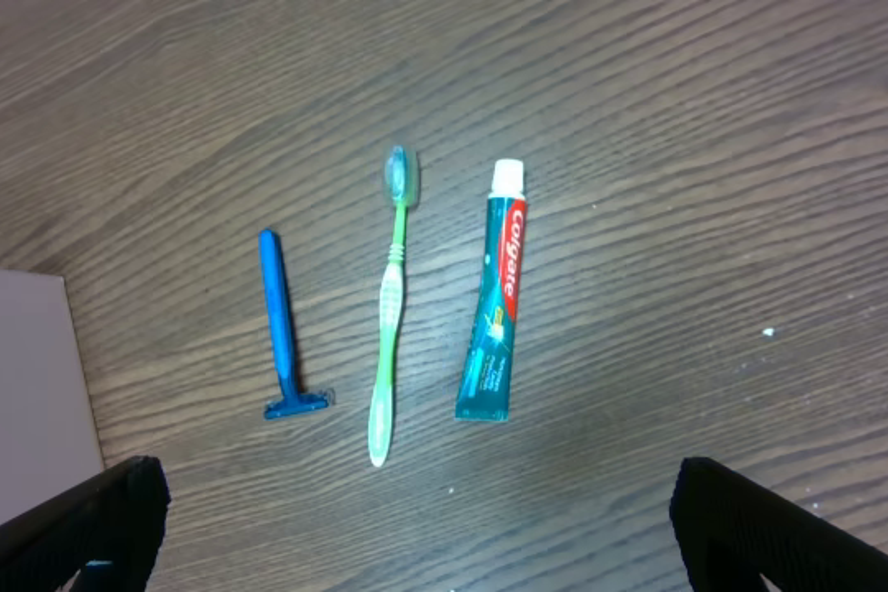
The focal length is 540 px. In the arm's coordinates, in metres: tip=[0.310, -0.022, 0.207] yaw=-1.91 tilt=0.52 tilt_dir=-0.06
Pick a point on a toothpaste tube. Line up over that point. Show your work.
Toothpaste tube: at (484, 395)
Where the gripper would land: (470, 384)
Error right in the image ≈ 0.006 m
Error up in the image ≈ -0.006 m
Image right, in the arm's axes = (cos(yaw), sin(yaw)) = (cos(-1.91), sin(-1.91)) = (-0.333, -0.943)
Image up, in the arm's axes = (-sin(yaw), cos(yaw)) = (0.943, -0.333)
Move = error right × image right + error up × image up = 0.006 × (-0.333, -0.943) + (-0.006) × (0.943, -0.333) = (-0.008, -0.004) m
Target = tip + move = (0.310, -0.022) + (-0.008, -0.004) = (0.302, -0.026) m
Distance to move = √((-0.008)² + (-0.004)²) = 0.009 m
Lined up before moving (within 0.02 m)? 0.009 < 0.02, so yes
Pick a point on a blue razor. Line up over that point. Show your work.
Blue razor: at (296, 402)
Where the gripper would land: (470, 384)
Error right in the image ≈ -0.104 m
Error up in the image ≈ -0.014 m
Image right, in the arm's axes = (cos(yaw), sin(yaw)) = (cos(-1.91), sin(-1.91)) = (-0.333, -0.943)
Image up, in the arm's axes = (-sin(yaw), cos(yaw)) = (0.943, -0.333)
Move = error right × image right + error up × image up = -0.104 × (-0.333, -0.943) + (-0.014) × (0.943, -0.333) = (0.021, 0.103) m
Target = tip + move = (0.310, -0.022) + (0.021, 0.103) = (0.331, 0.081) m
Distance to move = √(0.021² + 0.103²) = 0.105 m
Lined up before moving (within 0.02 m)? 0.105 ≥ 0.02, so no
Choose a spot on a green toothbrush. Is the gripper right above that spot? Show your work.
Green toothbrush: at (403, 165)
Where the gripper would land: (470, 384)
Error right in the image ≈ -0.039 m
Error up in the image ≈ 0.124 m
Image right, in the arm's axes = (cos(yaw), sin(yaw)) = (cos(-1.91), sin(-1.91)) = (-0.333, -0.943)
Image up, in the arm's axes = (-sin(yaw), cos(yaw)) = (0.943, -0.333)
Move = error right × image right + error up × image up = -0.039 × (-0.333, -0.943) + 0.124 × (0.943, -0.333) = (0.130, -0.005) m
Target = tip + move = (0.310, -0.022) + (0.130, -0.005) = (0.440, -0.027) m
Distance to move = √(0.130² + (-0.005)²) = 0.130 m
Lined up (within 0.02 m)? 0.130 ≥ 0.02, so no
